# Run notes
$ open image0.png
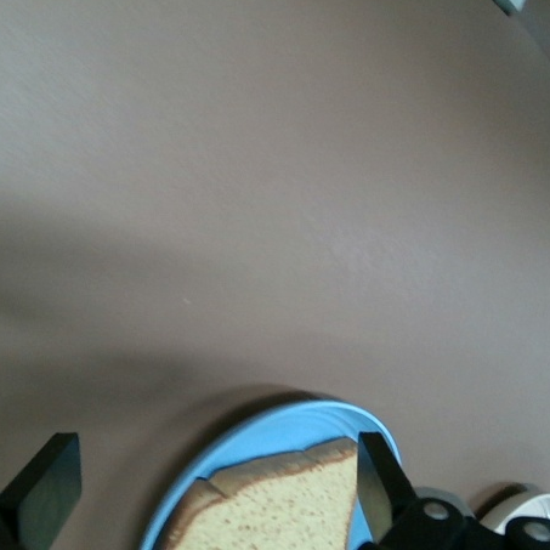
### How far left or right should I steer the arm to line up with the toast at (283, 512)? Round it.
I'd say 3 centimeters right.

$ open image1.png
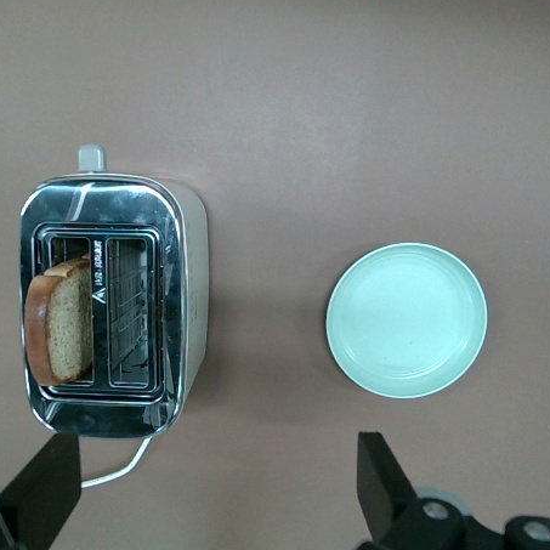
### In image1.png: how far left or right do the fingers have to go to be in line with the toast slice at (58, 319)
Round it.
About 15 centimeters left.

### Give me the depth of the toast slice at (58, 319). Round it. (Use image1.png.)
40 centimeters or so.

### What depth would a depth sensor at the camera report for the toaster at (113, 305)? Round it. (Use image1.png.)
Roughly 44 centimeters from the viewpoint.

